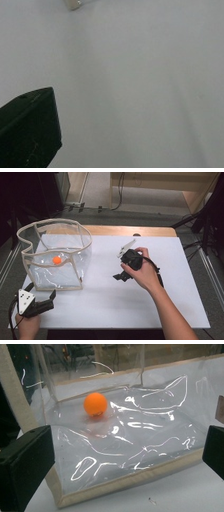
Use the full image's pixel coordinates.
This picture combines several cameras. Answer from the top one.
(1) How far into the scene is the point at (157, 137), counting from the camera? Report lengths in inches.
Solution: 7.5 in.
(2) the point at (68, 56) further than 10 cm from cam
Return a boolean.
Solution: True
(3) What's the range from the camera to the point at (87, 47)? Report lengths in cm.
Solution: 23.4 cm.
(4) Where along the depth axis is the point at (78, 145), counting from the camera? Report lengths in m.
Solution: 0.205 m.
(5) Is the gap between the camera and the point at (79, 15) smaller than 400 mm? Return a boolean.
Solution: True
